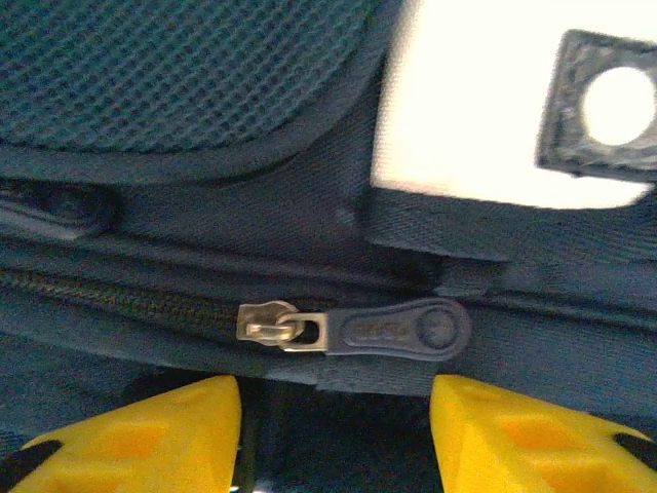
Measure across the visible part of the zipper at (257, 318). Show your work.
True span ≈ 7.8 cm
Edges: (91, 307), (469, 332)
Span in pixels = √((469 − 91)² + (332 − 307)²) = 379 px
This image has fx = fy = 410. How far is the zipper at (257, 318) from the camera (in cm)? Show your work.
Distance = focal length × true span ÷ span in pixels = 410 × 7.8 ÷ 379 = 8.4 cm
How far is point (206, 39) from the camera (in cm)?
6.0
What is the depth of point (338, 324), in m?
0.082
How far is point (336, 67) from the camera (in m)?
0.061
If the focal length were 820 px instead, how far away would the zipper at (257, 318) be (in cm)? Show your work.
Distance = focal length × true span ÷ span in pixels = 820 × 7.8 ÷ 379 = 16.9 cm
